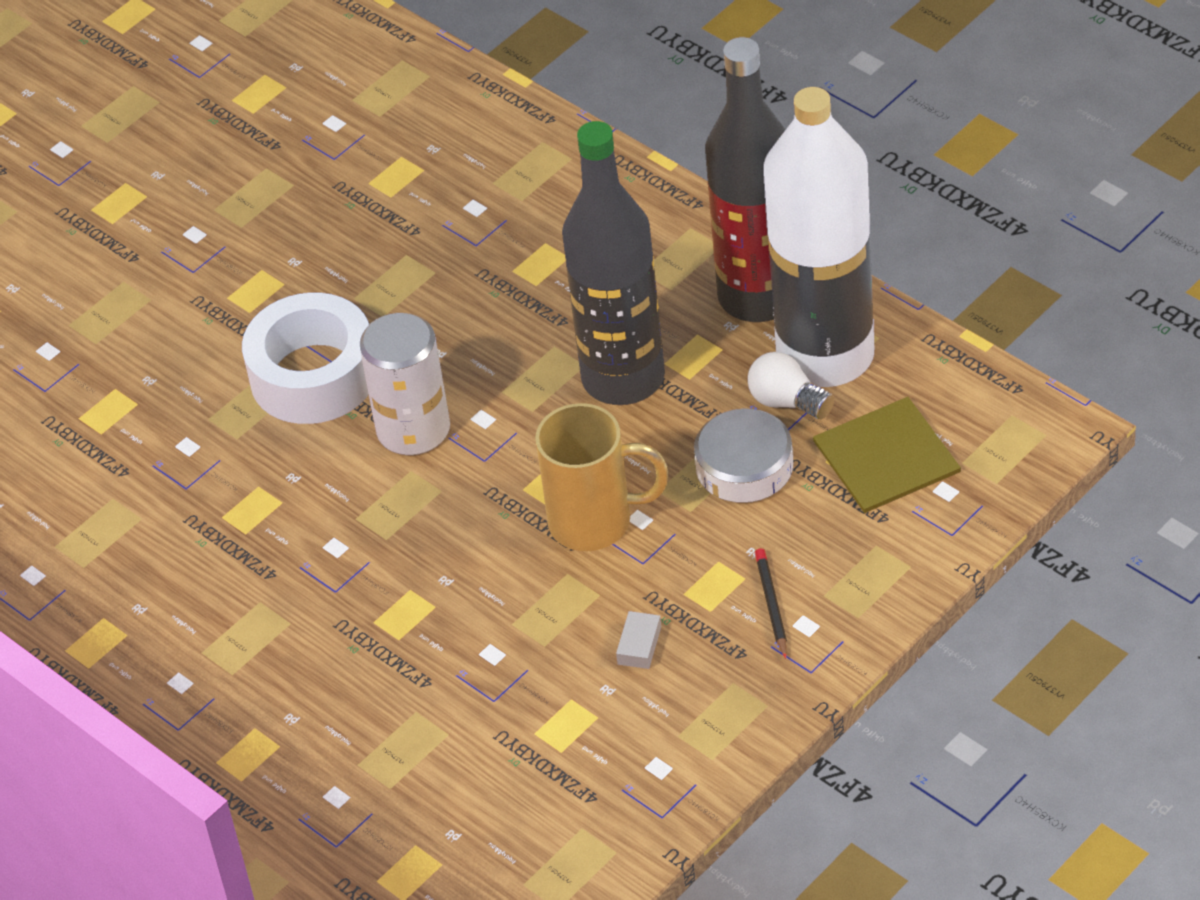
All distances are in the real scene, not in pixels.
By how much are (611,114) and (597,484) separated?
147.4cm

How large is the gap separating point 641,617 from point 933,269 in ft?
4.262

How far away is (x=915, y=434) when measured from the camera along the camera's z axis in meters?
3.162

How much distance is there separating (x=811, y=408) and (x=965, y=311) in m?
1.064

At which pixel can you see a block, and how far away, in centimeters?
[638, 640], 302.8 centimeters

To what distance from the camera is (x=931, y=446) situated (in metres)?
3.152

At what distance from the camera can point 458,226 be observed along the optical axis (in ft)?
11.104

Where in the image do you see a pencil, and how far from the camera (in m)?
(771,599), 3.052 m

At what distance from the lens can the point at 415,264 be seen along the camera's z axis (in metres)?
3.357

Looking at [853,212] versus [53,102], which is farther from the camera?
[53,102]

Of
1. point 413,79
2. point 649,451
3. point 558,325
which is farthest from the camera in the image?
point 413,79

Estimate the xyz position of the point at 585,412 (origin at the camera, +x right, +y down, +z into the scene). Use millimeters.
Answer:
(-12, -32, 3081)

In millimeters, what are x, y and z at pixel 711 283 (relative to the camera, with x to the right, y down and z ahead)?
(102, -153, 3310)

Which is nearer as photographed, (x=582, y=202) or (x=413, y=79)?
(x=582, y=202)

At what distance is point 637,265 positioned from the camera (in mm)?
3099

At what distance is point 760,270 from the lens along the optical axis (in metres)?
3.222

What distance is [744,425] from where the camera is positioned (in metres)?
3.147

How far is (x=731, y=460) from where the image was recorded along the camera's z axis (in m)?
3.122

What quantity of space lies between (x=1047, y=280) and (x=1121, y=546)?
407 millimetres
